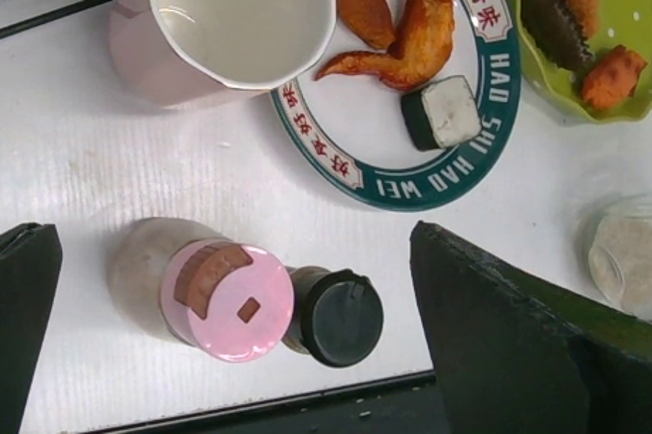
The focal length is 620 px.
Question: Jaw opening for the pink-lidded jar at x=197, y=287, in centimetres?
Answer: 5 cm

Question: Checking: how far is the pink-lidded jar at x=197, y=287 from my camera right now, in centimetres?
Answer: 24 cm

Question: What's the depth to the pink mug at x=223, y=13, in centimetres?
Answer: 32 cm

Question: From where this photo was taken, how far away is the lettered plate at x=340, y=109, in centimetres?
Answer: 38 cm

